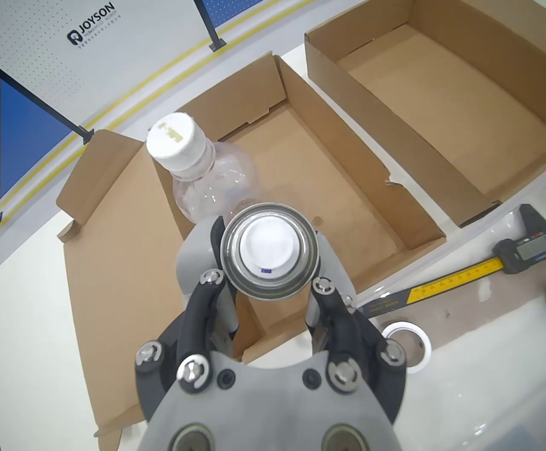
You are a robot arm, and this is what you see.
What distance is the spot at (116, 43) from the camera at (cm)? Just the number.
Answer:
142.8
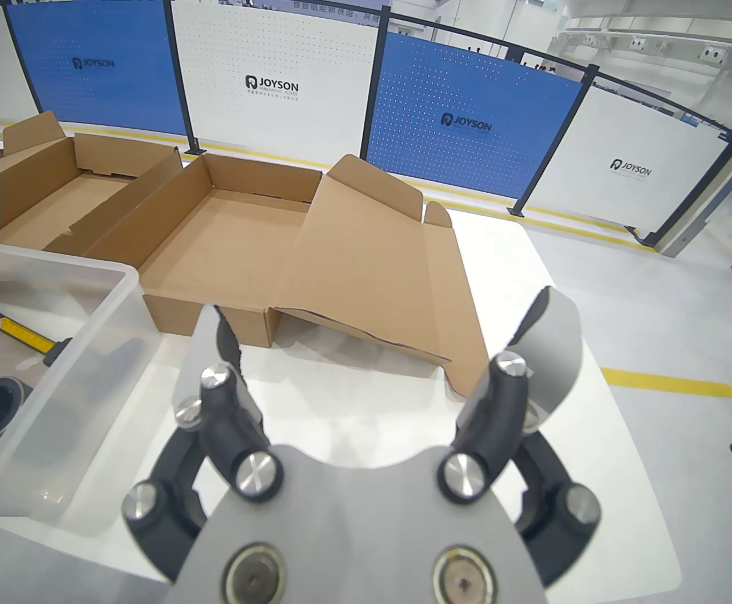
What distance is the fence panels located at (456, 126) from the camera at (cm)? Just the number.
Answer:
206.0
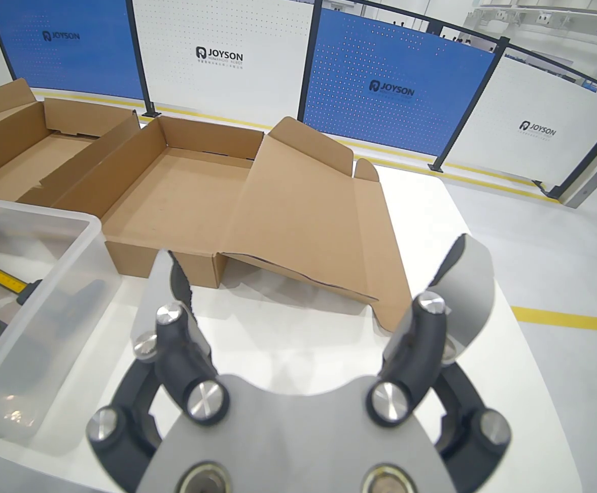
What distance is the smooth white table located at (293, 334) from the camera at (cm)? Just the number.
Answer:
28.8
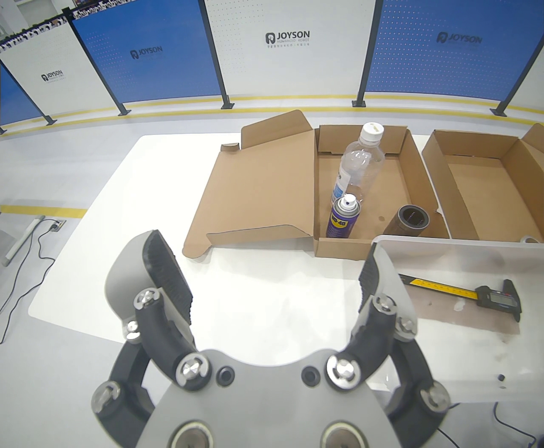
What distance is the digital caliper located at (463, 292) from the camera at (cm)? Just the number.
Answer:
31.5
